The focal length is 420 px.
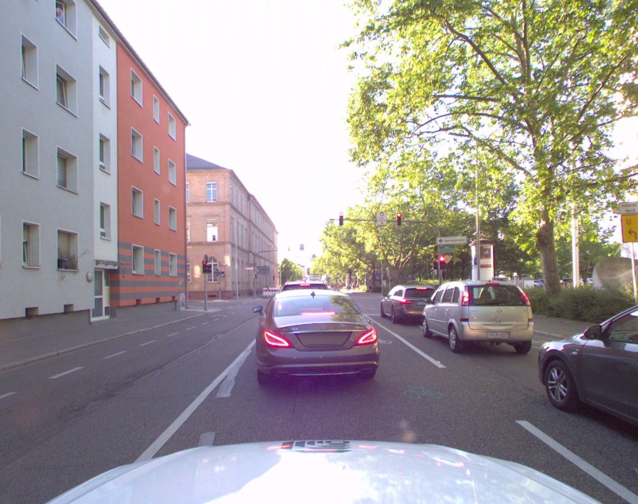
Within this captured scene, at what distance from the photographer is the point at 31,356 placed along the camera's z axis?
9404mm

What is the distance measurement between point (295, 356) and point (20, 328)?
10.7 metres

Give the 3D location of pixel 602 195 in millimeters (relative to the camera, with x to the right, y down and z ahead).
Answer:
(11325, -2208, 17352)

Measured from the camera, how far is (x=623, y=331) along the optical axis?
4355 mm

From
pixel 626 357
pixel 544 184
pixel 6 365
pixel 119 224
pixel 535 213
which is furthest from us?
pixel 119 224

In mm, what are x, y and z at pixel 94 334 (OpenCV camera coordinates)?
(-7249, 2631, 13277)

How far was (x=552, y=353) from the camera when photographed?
522cm

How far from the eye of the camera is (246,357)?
8787 mm

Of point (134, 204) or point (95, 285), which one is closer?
point (95, 285)

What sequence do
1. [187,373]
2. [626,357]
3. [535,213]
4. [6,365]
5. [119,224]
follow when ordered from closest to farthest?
[626,357] < [187,373] < [6,365] < [535,213] < [119,224]

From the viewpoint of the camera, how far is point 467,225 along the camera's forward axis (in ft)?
177

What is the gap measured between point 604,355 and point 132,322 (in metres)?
16.9

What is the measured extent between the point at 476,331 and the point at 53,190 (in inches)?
532

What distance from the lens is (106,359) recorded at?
9.04 meters

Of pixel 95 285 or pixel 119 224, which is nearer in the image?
pixel 95 285

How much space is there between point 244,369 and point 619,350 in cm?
559

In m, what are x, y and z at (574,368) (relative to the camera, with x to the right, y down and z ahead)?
(2.87, 1.30, 4.74)

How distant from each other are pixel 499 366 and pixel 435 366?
121 centimetres

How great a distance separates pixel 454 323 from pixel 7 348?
11.0 meters

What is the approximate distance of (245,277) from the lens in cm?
5390

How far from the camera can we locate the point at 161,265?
75.4 ft

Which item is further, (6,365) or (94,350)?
(94,350)

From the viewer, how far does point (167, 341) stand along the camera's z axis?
11.8 metres
